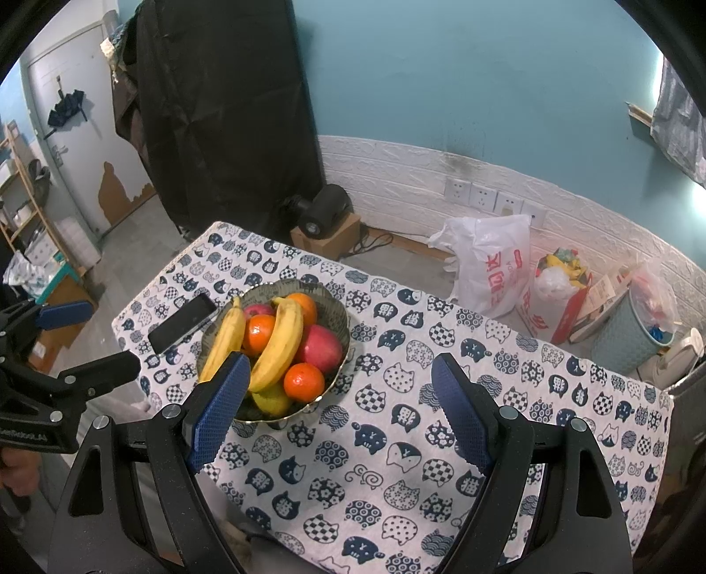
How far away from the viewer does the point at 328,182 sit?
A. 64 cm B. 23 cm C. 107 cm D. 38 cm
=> C. 107 cm
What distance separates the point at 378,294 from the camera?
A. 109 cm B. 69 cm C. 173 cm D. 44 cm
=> D. 44 cm
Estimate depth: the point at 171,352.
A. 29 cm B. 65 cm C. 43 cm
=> C. 43 cm
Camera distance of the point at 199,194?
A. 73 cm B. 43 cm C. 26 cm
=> A. 73 cm
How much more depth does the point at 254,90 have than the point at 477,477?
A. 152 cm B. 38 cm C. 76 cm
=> B. 38 cm
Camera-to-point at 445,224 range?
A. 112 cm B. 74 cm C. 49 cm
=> B. 74 cm
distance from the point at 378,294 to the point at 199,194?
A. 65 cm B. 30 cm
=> A. 65 cm
